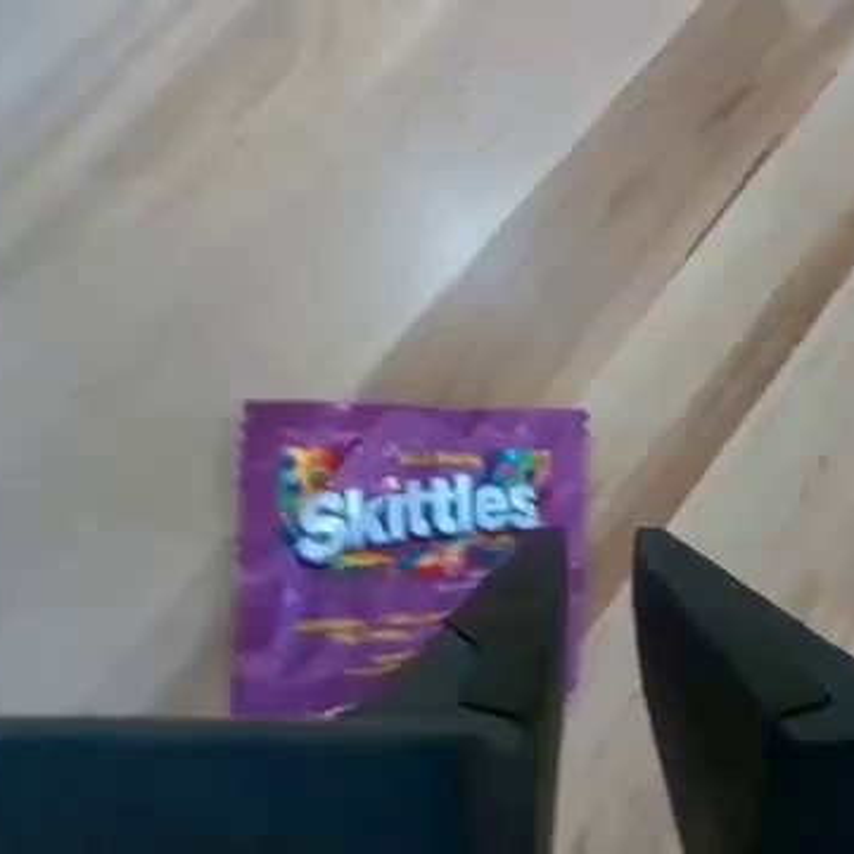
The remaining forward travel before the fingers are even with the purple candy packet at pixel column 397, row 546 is 0.063 meters.
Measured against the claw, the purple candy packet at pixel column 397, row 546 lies left.
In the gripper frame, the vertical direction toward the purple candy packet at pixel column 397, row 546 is down.
